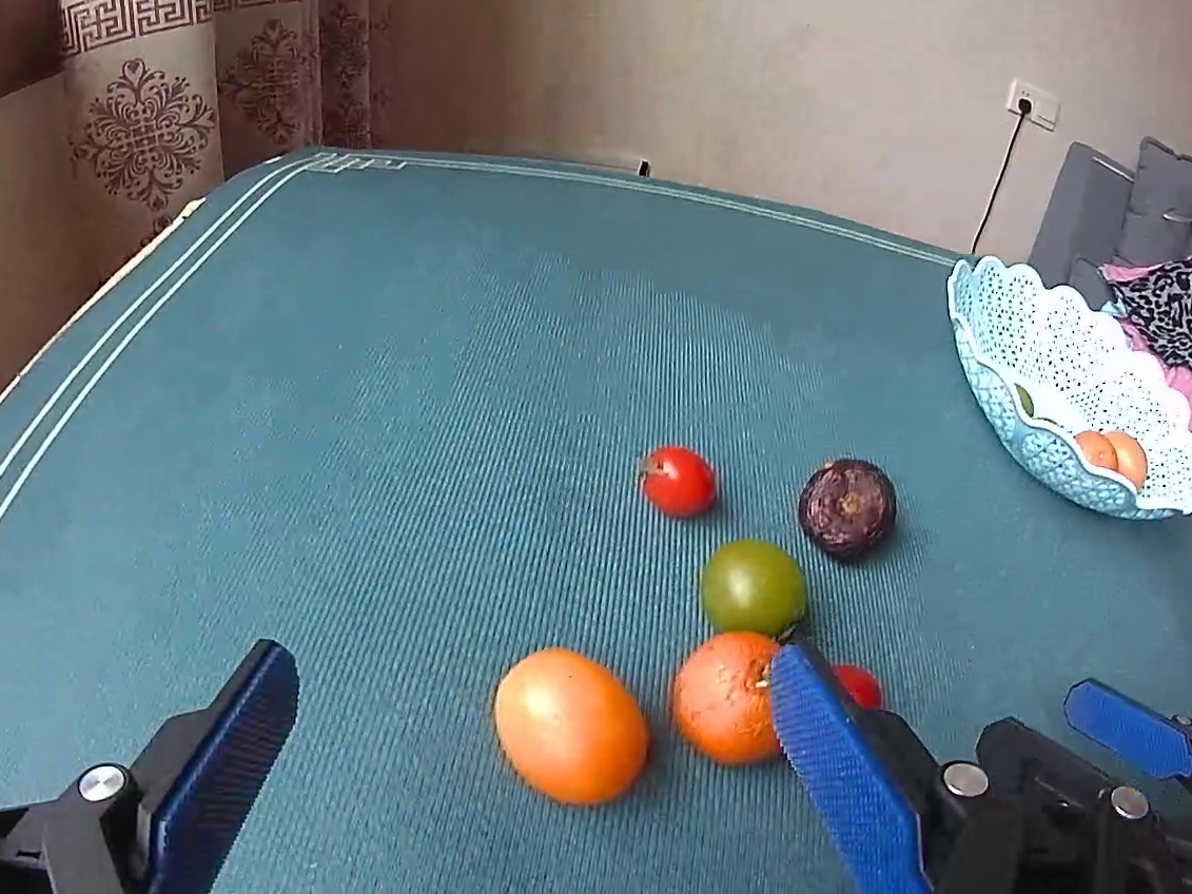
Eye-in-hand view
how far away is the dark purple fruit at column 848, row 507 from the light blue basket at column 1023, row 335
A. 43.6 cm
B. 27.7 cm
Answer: B
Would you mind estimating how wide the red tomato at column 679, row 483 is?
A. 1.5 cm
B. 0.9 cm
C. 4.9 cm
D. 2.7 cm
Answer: D
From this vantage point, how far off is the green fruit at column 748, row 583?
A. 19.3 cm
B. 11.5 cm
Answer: A
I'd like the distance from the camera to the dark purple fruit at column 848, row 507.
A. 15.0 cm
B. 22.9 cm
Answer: B
